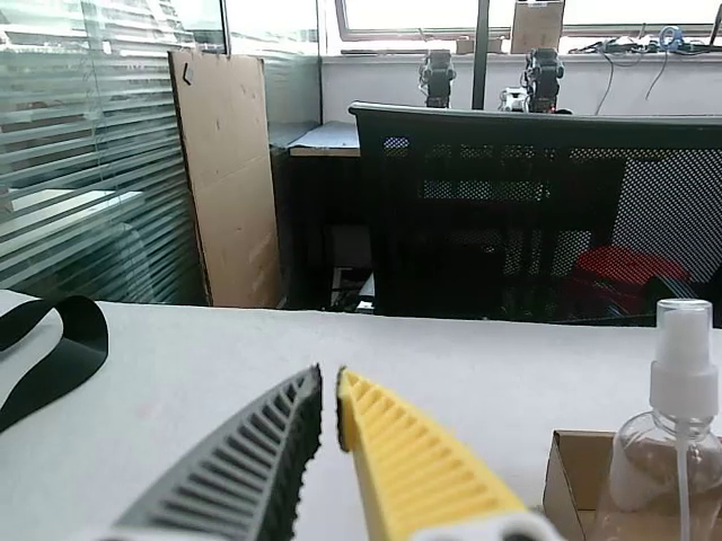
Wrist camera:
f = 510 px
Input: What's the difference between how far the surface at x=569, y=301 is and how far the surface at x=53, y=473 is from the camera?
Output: 38.7 centimetres
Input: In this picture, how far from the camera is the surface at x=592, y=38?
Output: 179.2 centimetres
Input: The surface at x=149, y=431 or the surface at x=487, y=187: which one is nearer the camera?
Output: the surface at x=149, y=431
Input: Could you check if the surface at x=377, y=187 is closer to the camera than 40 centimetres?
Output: no
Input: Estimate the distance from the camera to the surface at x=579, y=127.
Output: 61.3 centimetres
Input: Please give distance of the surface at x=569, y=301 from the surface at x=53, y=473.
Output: 62.9 centimetres
